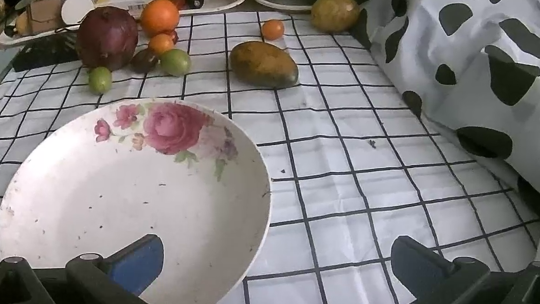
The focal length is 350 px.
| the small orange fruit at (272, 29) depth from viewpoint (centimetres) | 42 |
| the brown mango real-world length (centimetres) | 7 |
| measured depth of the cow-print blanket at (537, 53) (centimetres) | 30 |
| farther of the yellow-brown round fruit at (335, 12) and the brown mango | yellow-brown round fruit |
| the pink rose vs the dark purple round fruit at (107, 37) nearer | pink rose |
